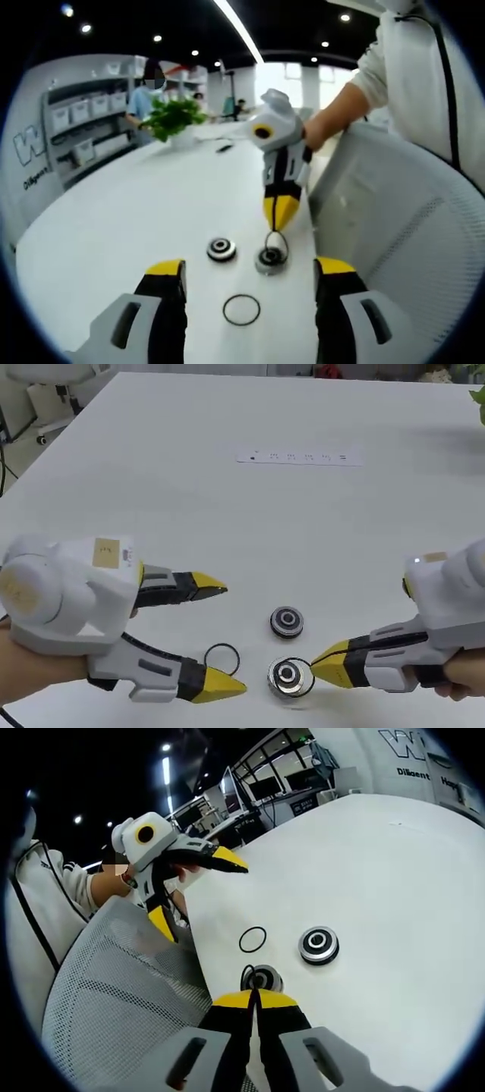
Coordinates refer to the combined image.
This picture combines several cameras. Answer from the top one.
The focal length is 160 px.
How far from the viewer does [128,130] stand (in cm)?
209.9

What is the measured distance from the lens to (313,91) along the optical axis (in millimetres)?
4135

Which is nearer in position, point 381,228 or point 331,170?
point 381,228

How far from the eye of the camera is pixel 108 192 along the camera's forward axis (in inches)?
16.85

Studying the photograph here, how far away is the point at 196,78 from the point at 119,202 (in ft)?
14.613

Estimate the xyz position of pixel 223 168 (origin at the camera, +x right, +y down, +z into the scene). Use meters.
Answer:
(-0.079, -0.059, 0.532)

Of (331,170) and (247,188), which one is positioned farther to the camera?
(247,188)

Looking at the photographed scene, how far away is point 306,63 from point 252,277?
5744mm

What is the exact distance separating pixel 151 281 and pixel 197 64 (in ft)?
17.384

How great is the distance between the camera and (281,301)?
0.510 ft

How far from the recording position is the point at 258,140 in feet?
0.765

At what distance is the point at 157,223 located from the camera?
0.292m

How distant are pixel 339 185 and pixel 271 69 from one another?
5392 mm

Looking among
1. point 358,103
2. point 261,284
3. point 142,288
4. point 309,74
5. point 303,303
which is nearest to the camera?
point 142,288

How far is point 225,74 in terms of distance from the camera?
1.874 m

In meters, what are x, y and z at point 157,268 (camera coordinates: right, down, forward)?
(-0.059, 0.054, 0.084)

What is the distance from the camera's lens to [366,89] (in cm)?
23.2
